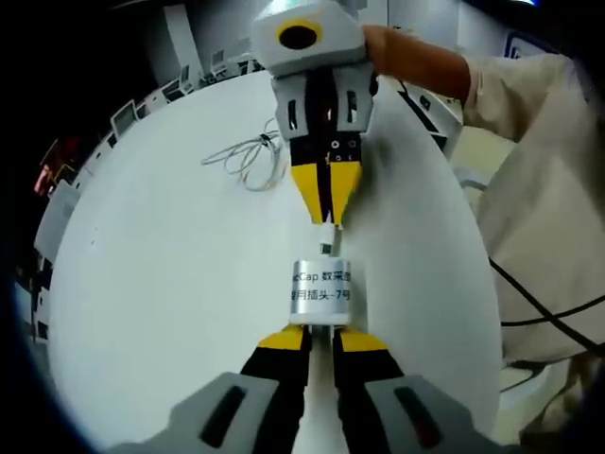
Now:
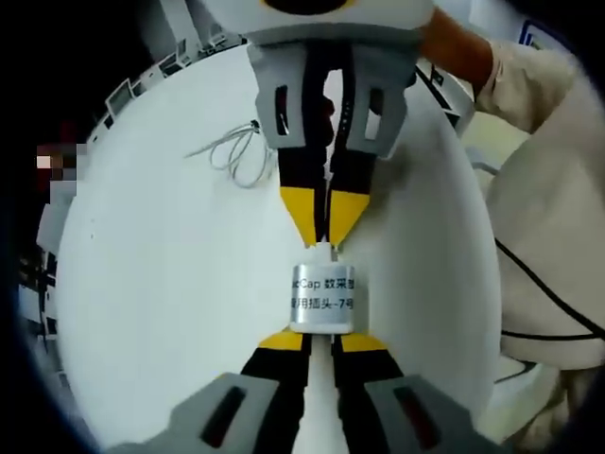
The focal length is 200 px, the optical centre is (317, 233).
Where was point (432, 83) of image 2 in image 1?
[419, 107]
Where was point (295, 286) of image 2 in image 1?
[295, 279]
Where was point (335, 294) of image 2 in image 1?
[332, 286]
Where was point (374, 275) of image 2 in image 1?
[369, 275]
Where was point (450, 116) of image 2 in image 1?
[437, 138]
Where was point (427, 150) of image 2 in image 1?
[414, 166]
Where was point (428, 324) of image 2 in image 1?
[427, 321]
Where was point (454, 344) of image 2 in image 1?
[455, 340]
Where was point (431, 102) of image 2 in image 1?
[417, 124]
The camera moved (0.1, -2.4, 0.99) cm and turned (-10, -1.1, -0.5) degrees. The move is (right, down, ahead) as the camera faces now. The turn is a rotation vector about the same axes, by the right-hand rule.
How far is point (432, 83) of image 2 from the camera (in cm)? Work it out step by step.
Match in image 1: (419, 107)
Lens distortion: too large to triangulate
Depth ≈ 36.7 cm
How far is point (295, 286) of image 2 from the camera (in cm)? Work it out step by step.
Match in image 1: (295, 279)
Lens distortion: small
Without the rotation = (295, 279) rotated by (10, 1.1, 0.5) degrees = (299, 243)
Shift in y = 243 − 286 = -43 px
Pixels from centre = 243 − 233 = 10 px
Depth = (focal length × move down − pixels from centre × move ahead) ÷ shift = (200 × (-2.4) − 10 × 0.99) ÷ (-43) = (-480 − 9.9) ÷ (-43) = -489.9 ÷ (-43) = 11.4 cm
